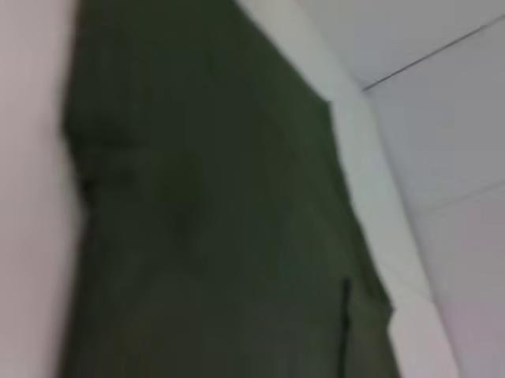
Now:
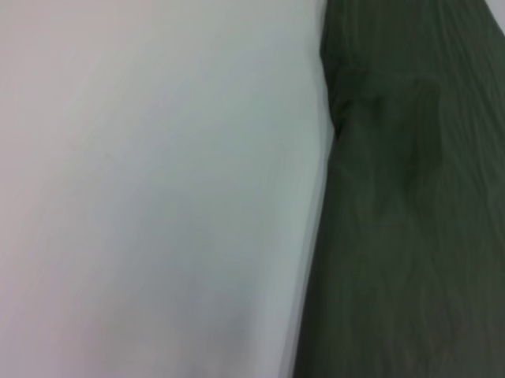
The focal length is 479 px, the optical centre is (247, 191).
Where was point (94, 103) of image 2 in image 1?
out of view
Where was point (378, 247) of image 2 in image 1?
[139, 325]
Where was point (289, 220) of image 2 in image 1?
[11, 334]
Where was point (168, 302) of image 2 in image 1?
out of view
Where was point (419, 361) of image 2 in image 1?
out of view
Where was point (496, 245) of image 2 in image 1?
[288, 273]
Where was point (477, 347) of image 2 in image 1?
out of view
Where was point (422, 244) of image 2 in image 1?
[197, 302]
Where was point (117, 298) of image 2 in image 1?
out of view
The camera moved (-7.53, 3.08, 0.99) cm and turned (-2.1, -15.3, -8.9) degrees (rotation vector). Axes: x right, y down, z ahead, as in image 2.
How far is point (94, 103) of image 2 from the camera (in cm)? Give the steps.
In image 1: out of view, so can't triangulate
Depth by eye ≈ 17.6 cm
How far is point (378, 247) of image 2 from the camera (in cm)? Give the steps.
In image 1: (139, 325)
Lens distortion: small
Without the rotation = (139, 325) rotated by (2.1, 15.3, 8.9) degrees = (251, 295)
Shift in x = 251 - 378 = -127 px
Pixels from centre = 251 - 247 = 4 px
Depth = (focal length * move right - pixels from centre * move ahead) / shift = (479 * (-7.53) - 4 * 0.99) / (-127) = (-3606.87 - 3.96) / (-127) = -3610.83 / (-127) = 28.4 cm
